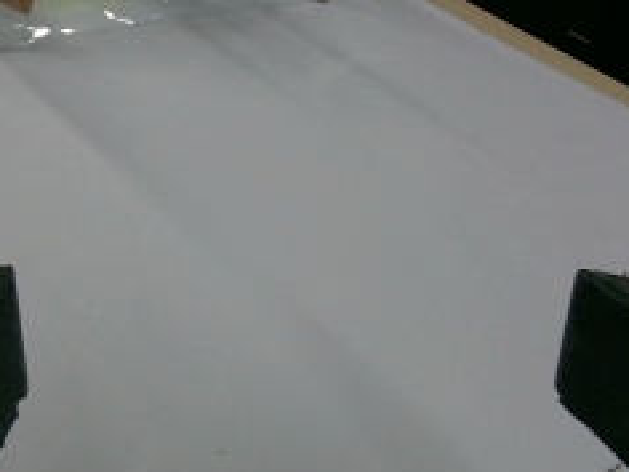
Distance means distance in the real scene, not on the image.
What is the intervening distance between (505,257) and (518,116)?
130 millimetres

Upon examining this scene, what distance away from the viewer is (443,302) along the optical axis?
232 millimetres

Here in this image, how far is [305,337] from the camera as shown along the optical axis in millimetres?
202

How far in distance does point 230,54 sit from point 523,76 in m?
0.196

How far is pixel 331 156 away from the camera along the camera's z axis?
0.930 feet

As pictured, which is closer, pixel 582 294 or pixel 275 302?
pixel 582 294

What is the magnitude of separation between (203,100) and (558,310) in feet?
0.618

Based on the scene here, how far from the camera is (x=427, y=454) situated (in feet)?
0.601

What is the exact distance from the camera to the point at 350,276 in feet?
0.752

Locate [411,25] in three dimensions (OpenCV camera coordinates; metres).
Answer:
(0.066, -0.146, 0.419)

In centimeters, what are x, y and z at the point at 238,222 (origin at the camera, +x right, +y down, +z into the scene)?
(-3.1, -0.5, 23.4)

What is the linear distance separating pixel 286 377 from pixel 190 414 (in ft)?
0.113

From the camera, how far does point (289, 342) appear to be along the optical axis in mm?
199

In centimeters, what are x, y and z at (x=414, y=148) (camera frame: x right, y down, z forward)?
(5.0, -4.5, 30.6)

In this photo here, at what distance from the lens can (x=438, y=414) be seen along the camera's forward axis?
19.5cm

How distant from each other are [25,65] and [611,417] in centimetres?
28.5

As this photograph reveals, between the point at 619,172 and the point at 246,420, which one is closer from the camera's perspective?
the point at 246,420

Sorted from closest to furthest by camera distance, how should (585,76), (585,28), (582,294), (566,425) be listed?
1. (582,294)
2. (566,425)
3. (585,76)
4. (585,28)

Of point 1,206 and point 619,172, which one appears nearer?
point 1,206

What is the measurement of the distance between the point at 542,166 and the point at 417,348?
0.158m

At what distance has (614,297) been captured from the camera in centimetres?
8.8

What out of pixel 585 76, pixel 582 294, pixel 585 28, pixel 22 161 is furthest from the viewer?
pixel 585 28

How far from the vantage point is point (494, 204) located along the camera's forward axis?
11.38 inches
